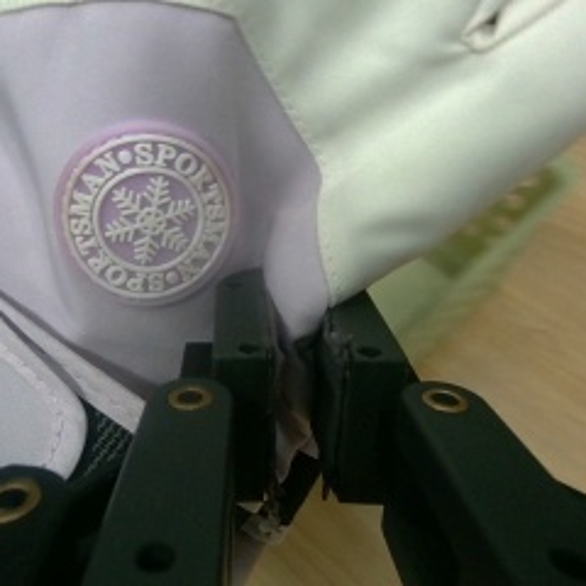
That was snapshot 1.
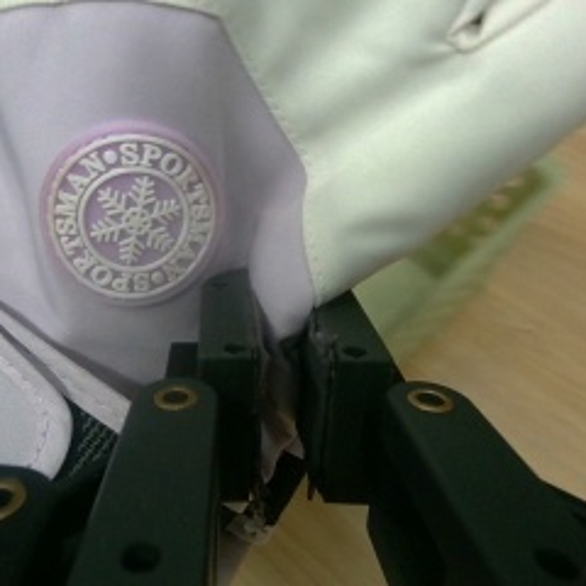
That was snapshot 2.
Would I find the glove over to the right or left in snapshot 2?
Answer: Left.
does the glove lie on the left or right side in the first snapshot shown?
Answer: Left.
